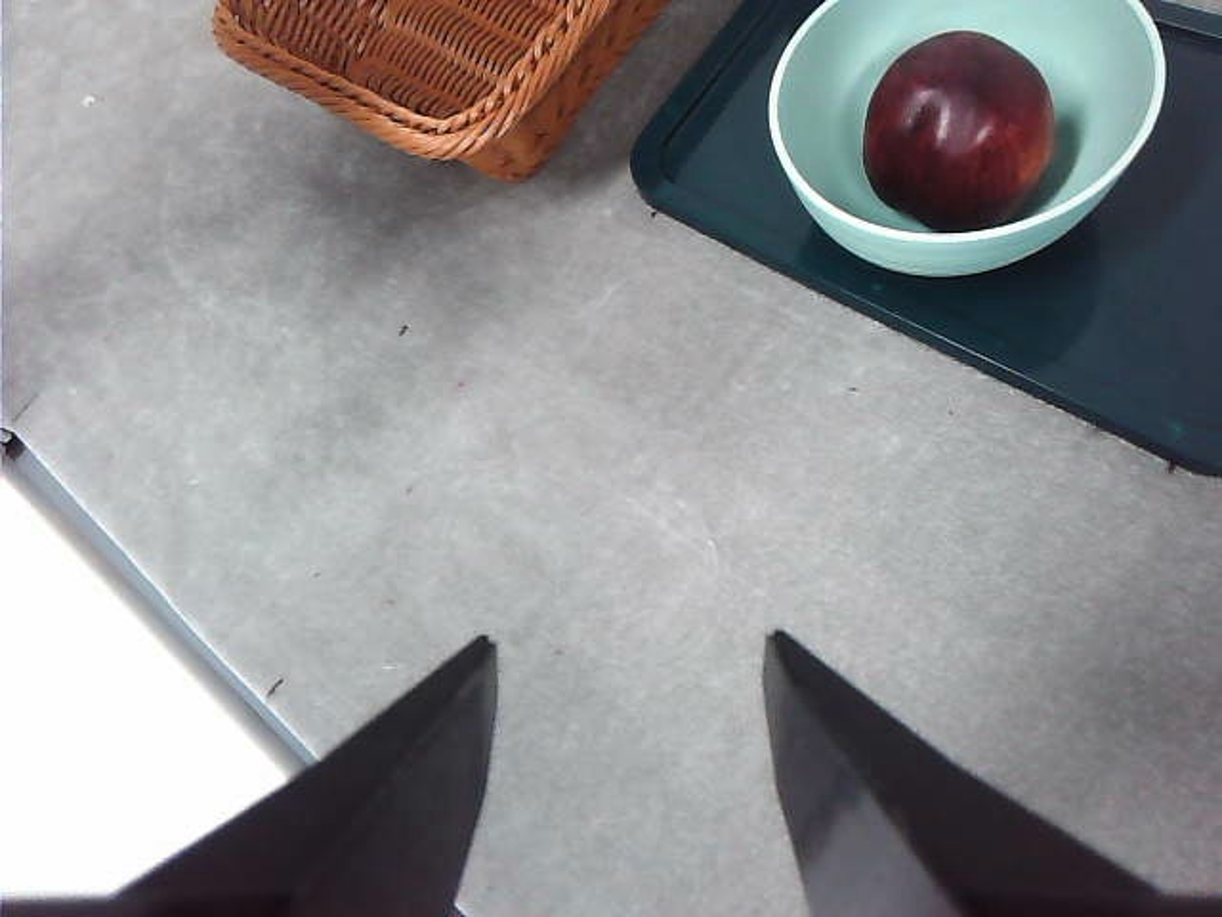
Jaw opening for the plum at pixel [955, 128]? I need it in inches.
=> ~2.5 in
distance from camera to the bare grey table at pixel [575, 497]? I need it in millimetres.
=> ~331 mm
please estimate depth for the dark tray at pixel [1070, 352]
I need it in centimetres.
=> ~29.6 cm
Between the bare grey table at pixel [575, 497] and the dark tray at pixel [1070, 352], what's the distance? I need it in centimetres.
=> ~18.2 cm
